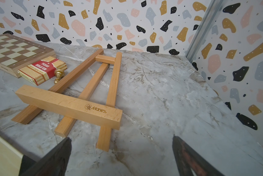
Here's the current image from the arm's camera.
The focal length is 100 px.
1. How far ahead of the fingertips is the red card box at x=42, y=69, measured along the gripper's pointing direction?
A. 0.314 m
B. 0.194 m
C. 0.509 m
B. 0.194 m
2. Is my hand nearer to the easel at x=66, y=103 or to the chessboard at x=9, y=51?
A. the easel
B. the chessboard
A. the easel
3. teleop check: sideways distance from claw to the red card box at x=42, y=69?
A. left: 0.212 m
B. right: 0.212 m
A. left: 0.212 m
